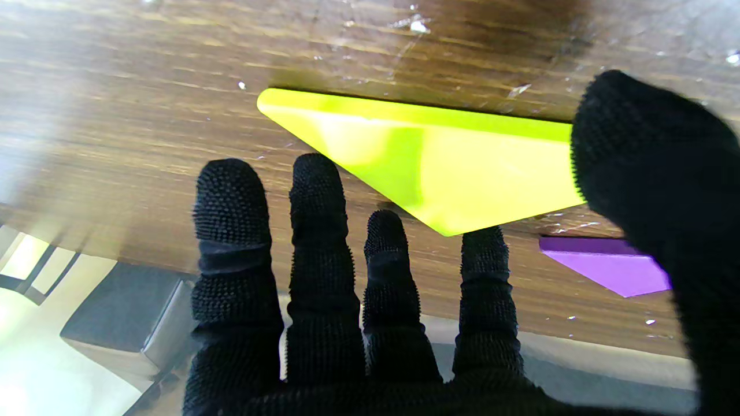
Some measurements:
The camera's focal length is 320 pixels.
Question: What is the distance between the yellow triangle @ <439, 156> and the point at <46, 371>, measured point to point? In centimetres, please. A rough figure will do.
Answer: 53 cm

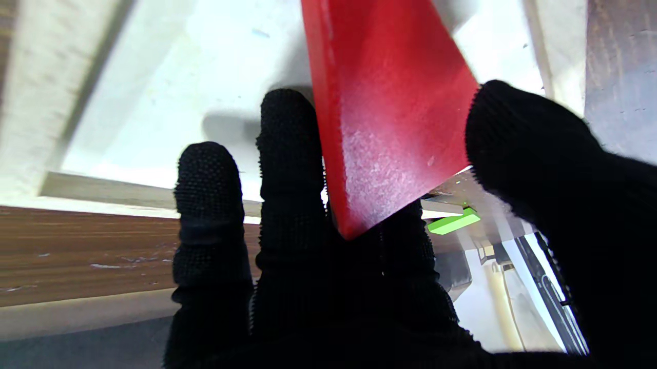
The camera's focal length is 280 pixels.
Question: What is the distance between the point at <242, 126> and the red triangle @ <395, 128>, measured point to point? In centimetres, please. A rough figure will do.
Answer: 5 cm

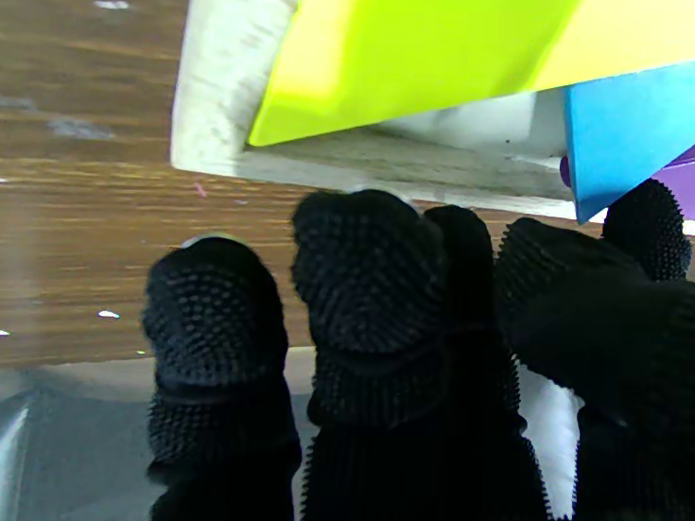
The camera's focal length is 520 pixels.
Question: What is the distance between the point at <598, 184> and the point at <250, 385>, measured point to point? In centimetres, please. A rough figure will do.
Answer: 8 cm

